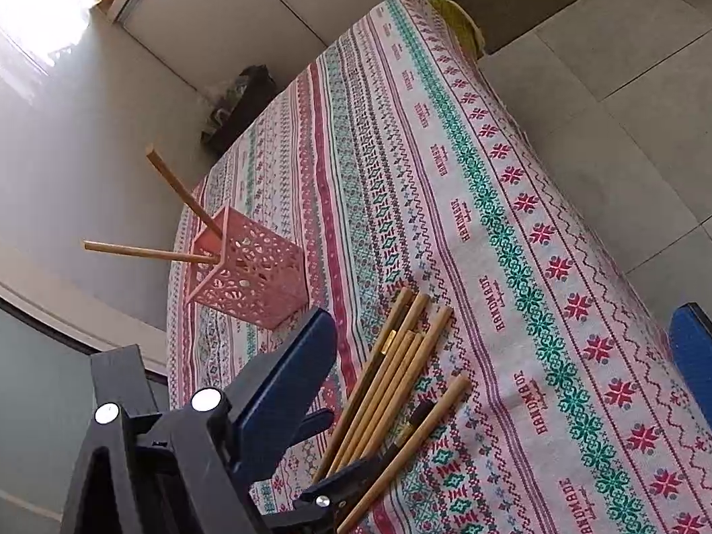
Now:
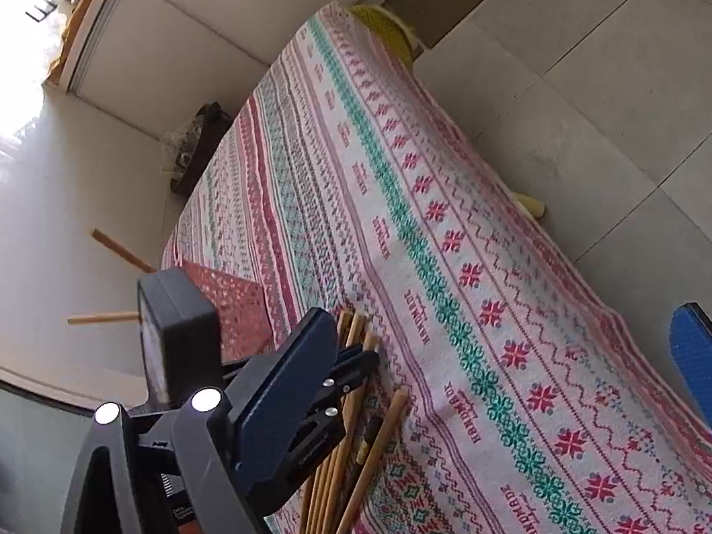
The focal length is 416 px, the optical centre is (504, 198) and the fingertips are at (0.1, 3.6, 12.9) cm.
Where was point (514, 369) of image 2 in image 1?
[595, 363]
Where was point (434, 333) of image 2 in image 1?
[510, 320]
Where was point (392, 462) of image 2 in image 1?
[438, 448]
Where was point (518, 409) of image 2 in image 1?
[594, 402]
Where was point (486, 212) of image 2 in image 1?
[571, 212]
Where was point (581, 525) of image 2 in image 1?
[640, 521]
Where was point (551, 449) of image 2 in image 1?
[623, 444]
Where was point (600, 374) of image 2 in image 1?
[673, 376]
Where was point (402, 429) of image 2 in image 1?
[455, 415]
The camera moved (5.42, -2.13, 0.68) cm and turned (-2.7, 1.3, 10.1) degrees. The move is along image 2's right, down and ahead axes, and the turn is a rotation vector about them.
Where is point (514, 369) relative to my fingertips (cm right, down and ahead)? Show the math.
Match in image 1: (595, 363)
Lens distortion: too large to triangulate
Depth by eye ≈ 21.2 cm
Right of the camera ≈ 0.6 cm
Down from the camera ≈ 9.3 cm
Offset = (right, down, depth) − fingertips = (0.6, 9.3, 21.2) − (0.1, 3.6, 12.9) = (0.5, 5.7, 8.3) cm
Would the fingertips close on that exact spot? no
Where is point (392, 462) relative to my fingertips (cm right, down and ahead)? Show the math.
Match in image 1: (438, 448)
Lens distortion: too large to triangulate
Depth by eye ≈ 22.8 cm
Right of the camera ≈ -7.4 cm
Down from the camera ≈ 17.5 cm
Offset = (right, down, depth) − fingertips = (-7.4, 17.5, 22.8) − (0.1, 3.6, 12.9) = (-7.5, 13.9, 9.9) cm
Would the fingertips close on that exact spot? no
